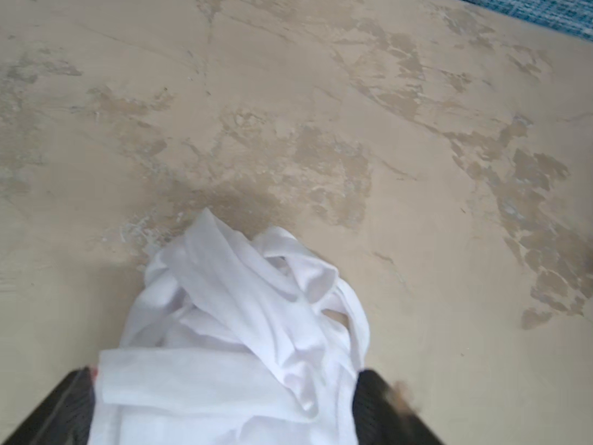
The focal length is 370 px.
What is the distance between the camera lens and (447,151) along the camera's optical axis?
383 millimetres

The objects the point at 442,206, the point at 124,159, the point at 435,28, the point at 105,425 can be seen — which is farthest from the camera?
the point at 435,28

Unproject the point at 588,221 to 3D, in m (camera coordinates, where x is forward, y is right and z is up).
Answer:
(0.412, 0.268, 0.005)

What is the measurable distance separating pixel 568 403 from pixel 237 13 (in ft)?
1.369

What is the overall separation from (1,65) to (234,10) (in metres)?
0.221

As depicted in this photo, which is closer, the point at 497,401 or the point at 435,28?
the point at 497,401

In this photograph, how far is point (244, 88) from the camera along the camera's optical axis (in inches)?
12.88

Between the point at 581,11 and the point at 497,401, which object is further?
the point at 581,11

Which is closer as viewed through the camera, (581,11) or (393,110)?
(393,110)

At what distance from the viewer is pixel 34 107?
10.08 inches

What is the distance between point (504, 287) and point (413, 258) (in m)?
0.083

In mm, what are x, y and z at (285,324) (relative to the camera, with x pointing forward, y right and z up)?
(201, -8, -49)

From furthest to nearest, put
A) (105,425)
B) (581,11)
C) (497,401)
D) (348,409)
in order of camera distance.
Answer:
1. (581,11)
2. (497,401)
3. (348,409)
4. (105,425)

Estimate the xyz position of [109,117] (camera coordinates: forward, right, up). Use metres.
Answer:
(0.276, -0.156, 0.081)

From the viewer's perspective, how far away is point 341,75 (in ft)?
1.209

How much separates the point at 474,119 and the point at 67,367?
41.7cm

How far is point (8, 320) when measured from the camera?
218mm

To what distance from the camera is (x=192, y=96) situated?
30.7 cm

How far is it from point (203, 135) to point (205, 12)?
130 millimetres

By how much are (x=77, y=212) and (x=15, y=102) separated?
4.14 inches

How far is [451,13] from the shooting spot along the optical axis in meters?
0.447

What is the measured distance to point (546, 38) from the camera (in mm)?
484

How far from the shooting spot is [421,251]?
340mm
